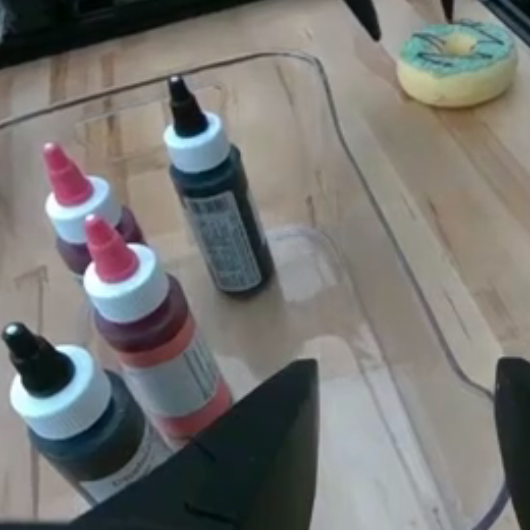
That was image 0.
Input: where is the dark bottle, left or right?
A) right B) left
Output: B
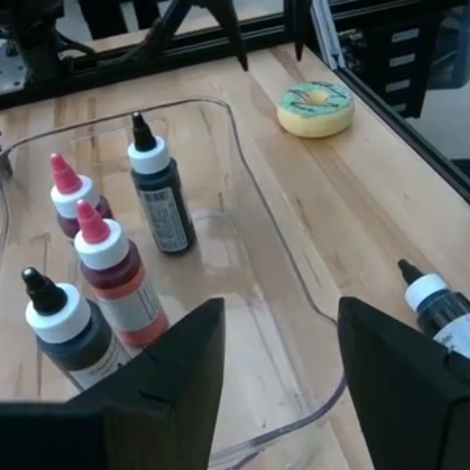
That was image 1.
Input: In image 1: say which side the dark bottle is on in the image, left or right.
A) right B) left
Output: A
